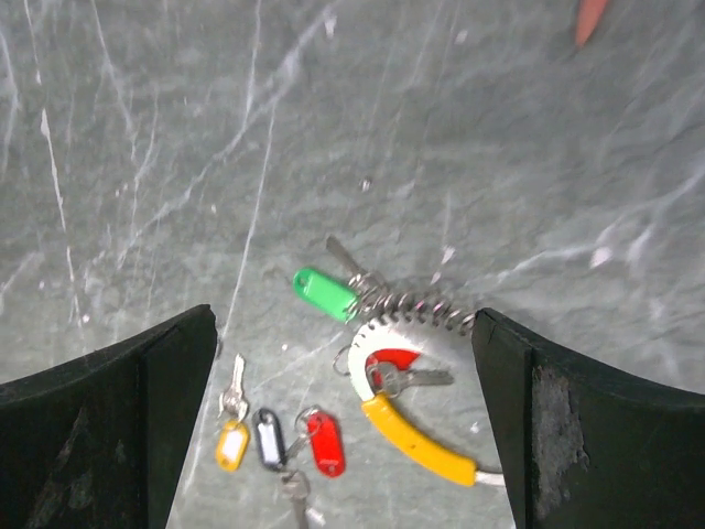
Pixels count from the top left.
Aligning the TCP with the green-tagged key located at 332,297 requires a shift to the left.
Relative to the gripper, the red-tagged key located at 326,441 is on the left.
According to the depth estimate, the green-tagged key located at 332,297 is 10.9in from the camera.
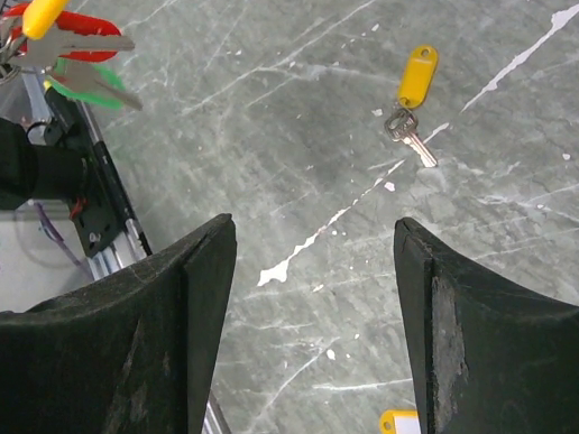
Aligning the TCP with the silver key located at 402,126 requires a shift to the right.
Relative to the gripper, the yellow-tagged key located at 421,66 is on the right.
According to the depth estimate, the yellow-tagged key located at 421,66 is 13.1in from the camera.
